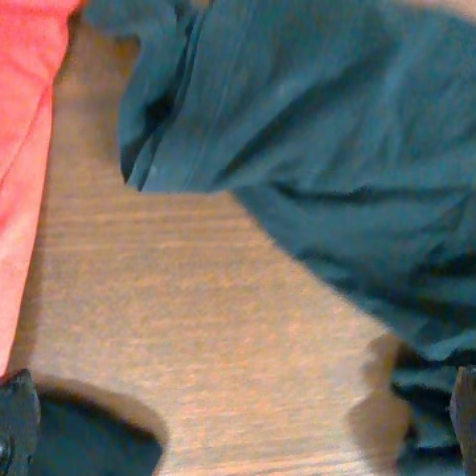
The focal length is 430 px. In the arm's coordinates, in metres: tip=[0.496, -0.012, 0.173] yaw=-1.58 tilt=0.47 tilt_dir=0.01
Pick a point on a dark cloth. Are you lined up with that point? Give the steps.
Dark cloth: pixel (93, 444)
Going straight down, the gripper lands at: (249, 296)
Error right in the picture ≈ -0.096 m
Error up in the picture ≈ -0.091 m
Picture right, in the arm's axes = (cos(yaw), sin(yaw)) = (cos(-1.58), sin(-1.58)) = (-0.009, -1.000)
Picture up, in the arm's axes = (-sin(yaw), cos(yaw)) = (1.000, -0.009)
Move = error right * picture right + error up * picture up = -0.096 * (-0.009, -1.000) + (-0.091) * (1.000, -0.009) = (-0.090, 0.097) m
Target = tip + move = (0.496, -0.012) + (-0.090, 0.097) = (0.406, 0.085) m
Distance to move = sqrt((-0.090)^2 + 0.097^2) = 0.132 m
Lined up (within 0.02 m)? 0.132 >= 0.02, so no
